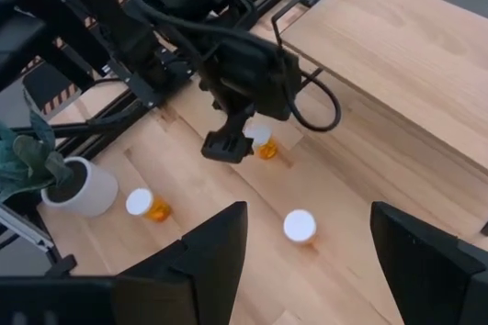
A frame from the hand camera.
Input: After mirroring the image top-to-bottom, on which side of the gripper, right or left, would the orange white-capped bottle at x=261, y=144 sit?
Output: left
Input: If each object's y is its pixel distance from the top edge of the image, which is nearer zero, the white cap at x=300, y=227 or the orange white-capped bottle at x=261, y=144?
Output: the orange white-capped bottle
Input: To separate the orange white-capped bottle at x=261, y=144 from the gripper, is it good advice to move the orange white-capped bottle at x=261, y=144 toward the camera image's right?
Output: no
